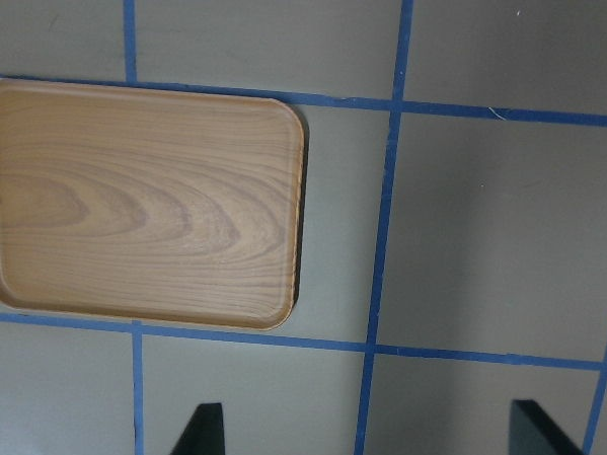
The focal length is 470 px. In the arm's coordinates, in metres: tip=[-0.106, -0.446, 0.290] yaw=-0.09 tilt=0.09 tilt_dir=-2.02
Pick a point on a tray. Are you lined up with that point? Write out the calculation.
Tray: pixel (149, 203)
Spot straight below the gripper: (350, 243)
Gap right in the picture ~ -0.195 m
Gap up in the picture ~ 0.045 m
Picture right, in the arm's axes = (cos(yaw), sin(yaw)) = (cos(-0.09), sin(-0.09)) = (0.996, -0.090)
Picture up, in the arm's axes = (-sin(yaw), cos(yaw)) = (0.090, 0.996)
Move = gap right * picture right + gap up * picture up = -0.195 * (0.996, -0.090) + 0.045 * (0.090, 0.996) = (-0.190, 0.062) m
New position = tip + move = (-0.106, -0.446) + (-0.190, 0.062) = (-0.296, -0.384) m
Distance to move = sqrt((-0.190)**2 + 0.062**2) = 0.200 m
Lined up (within 0.02 m)? 0.200 >= 0.02, so no
